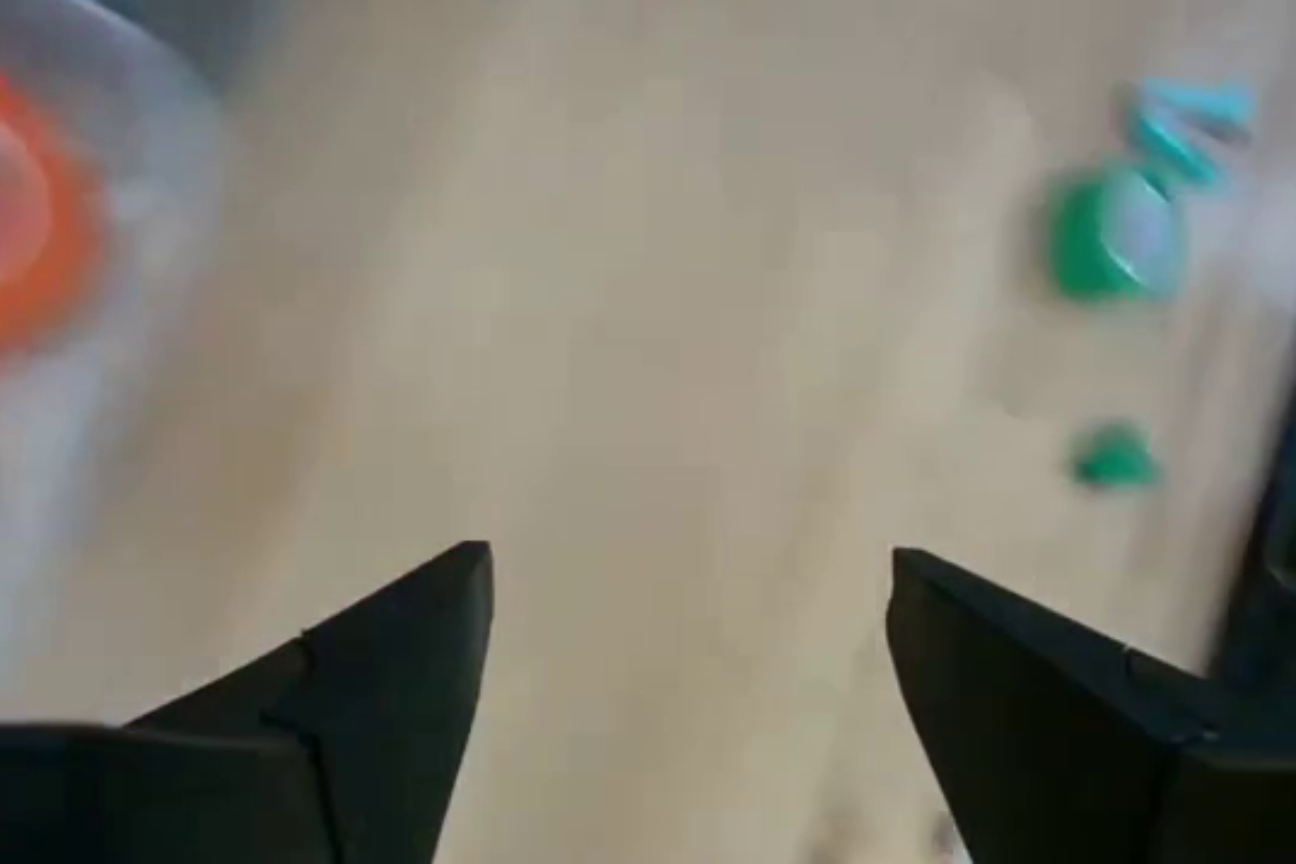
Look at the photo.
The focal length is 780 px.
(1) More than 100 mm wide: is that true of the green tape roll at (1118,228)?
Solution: No
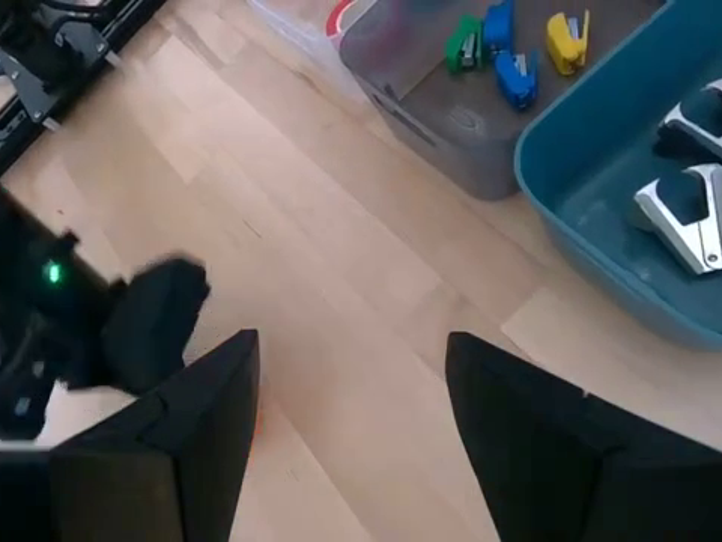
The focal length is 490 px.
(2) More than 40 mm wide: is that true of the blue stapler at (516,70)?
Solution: No
